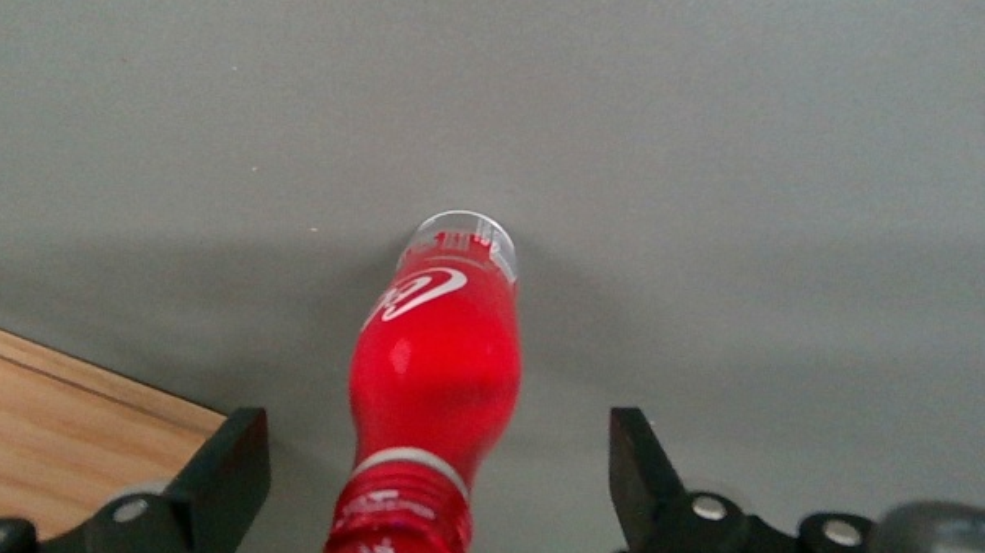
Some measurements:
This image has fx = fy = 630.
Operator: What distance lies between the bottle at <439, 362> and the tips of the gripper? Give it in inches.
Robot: 0.6
